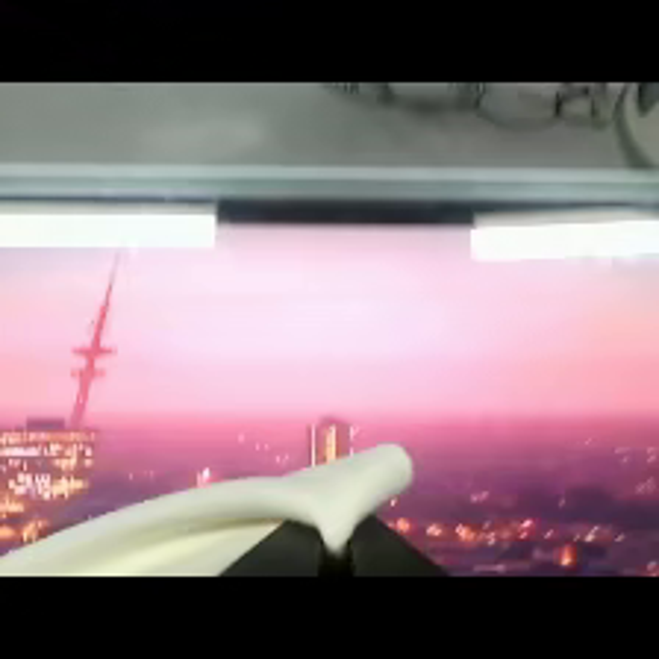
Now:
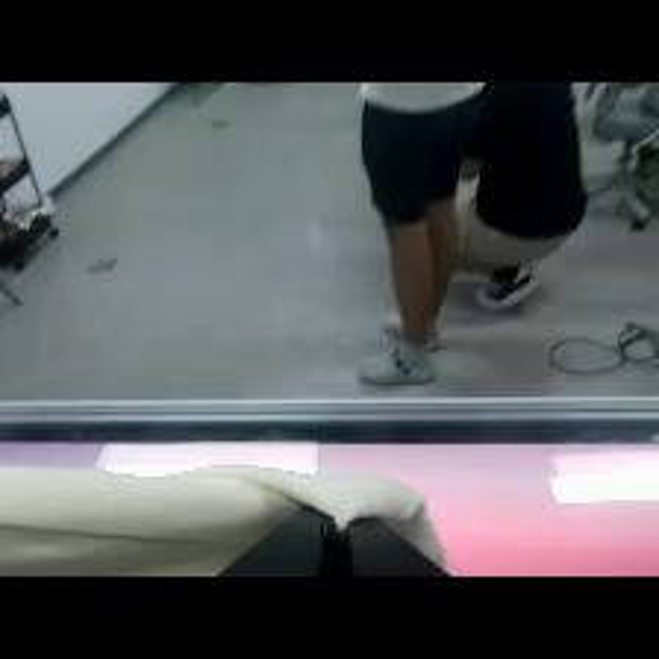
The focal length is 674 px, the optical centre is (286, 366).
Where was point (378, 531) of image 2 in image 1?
on the gripper
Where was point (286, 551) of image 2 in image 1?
on the gripper
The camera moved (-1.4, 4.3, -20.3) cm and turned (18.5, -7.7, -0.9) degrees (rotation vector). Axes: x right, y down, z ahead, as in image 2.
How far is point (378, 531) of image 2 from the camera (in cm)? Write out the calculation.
Match in image 1: it moves with the camera, so can't triangulate
Depth: about 13.7 cm
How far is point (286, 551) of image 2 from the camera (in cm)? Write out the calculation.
Match in image 1: it moves with the camera, so can't triangulate
Depth: about 12.4 cm
